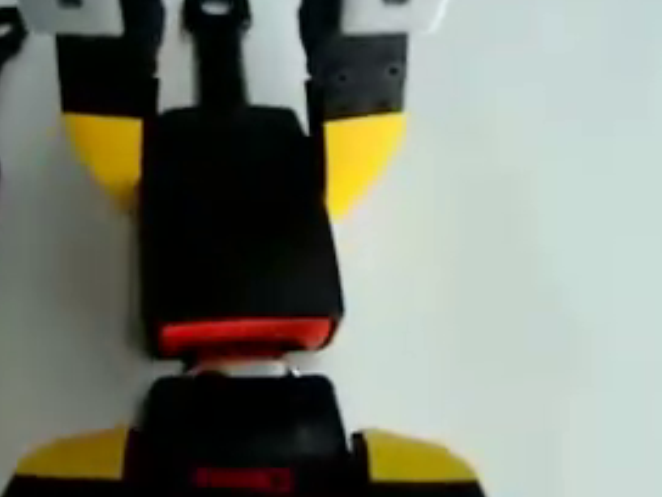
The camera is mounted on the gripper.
Let me know the depth of the surface at (434, 432). In millimeters, please. -> 151
What's the camera depth reading for the surface at (587, 113)? In millimeters, please. -> 228
Between the surface at (20, 152) and the surface at (98, 239), how far is it? In millimeters, please. -> 48
